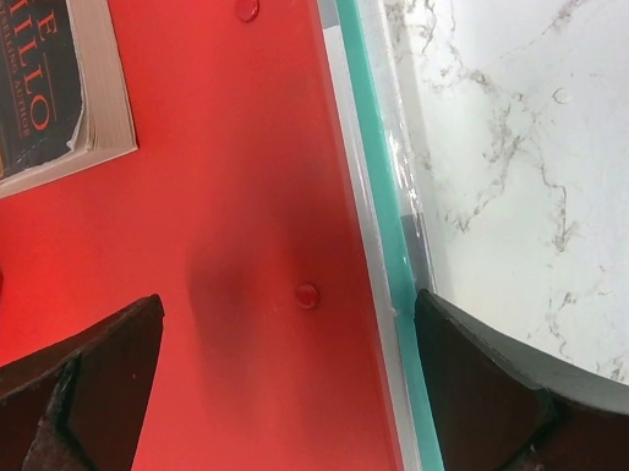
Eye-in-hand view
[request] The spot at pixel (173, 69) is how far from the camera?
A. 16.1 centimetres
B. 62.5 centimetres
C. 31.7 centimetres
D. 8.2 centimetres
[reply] A
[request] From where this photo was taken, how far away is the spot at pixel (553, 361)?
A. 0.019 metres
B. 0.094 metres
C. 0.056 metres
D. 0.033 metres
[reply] B
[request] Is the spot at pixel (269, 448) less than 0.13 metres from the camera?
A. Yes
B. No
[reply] B
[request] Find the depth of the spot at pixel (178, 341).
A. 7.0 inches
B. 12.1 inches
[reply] A
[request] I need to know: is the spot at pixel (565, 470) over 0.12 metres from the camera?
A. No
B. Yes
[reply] A
